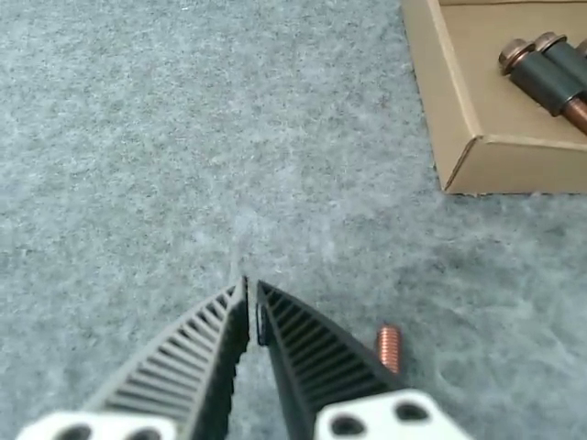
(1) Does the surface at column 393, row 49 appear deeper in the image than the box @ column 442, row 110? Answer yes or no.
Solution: Yes
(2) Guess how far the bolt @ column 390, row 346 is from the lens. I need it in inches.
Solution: 6.1 in
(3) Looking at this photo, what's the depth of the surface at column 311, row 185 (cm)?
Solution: 19.4 cm
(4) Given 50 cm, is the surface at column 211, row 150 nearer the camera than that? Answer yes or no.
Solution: Yes
